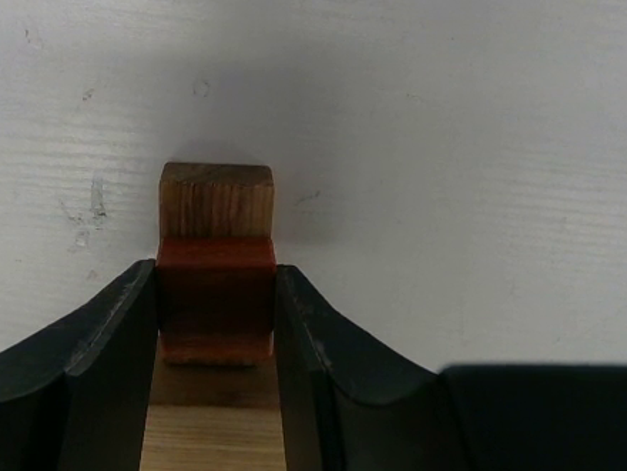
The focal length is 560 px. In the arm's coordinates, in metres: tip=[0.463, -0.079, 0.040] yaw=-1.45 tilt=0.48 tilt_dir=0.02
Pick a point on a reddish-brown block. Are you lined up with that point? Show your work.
Reddish-brown block: at (215, 316)
Where the gripper would land: (217, 275)
Gap right in the image ≈ -0.001 m
Gap up in the image ≈ -0.007 m
Image right, in the arm's axes = (cos(yaw), sin(yaw)) = (cos(-1.45), sin(-1.45)) = (0.121, -0.993)
Image up, in the arm's axes = (-sin(yaw), cos(yaw)) = (0.993, 0.121)
Move = gap right × image right + gap up × image up = -0.001 × (0.121, -0.993) + (-0.007) × (0.993, 0.121) = (-0.007, 0.000) m
Target = tip + move = (0.463, -0.079) + (-0.007, 0.000) = (0.456, -0.079) m
Distance to move = √((-0.007)² + 0.000²) = 0.007 m
Lined up (within 0.02 m)? 0.007 < 0.02, so yes
